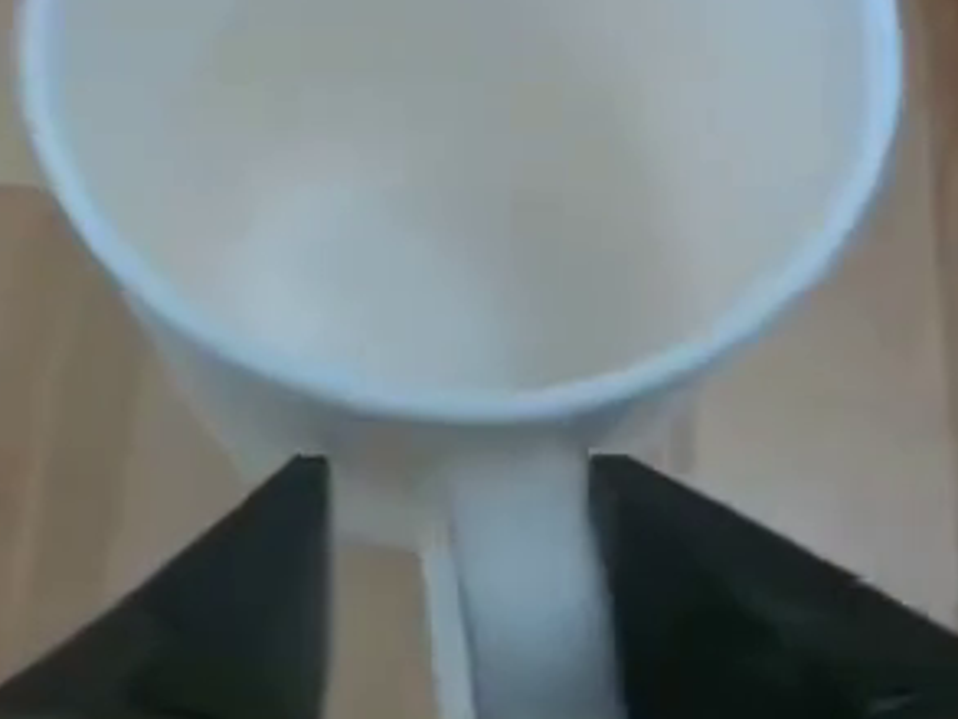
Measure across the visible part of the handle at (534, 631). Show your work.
Physical size ~ 1.6 cm
Opposite edges: (433, 647), (608, 620)
Apparent size = sqrt((608 - 433)**2 + (647 - 620)**2) = 177 px
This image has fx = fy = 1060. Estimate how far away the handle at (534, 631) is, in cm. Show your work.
Depth = focal length * physical size / apparent size = 1060 * 1.6 / 177 = 9.6 cm
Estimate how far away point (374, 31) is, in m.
0.14
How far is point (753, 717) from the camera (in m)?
0.07
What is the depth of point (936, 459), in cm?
17.0
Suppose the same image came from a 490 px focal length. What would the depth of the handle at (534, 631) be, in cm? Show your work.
Depth = focal length * physical size / apparent size = 490 * 1.6 / 177 = 4.4 cm
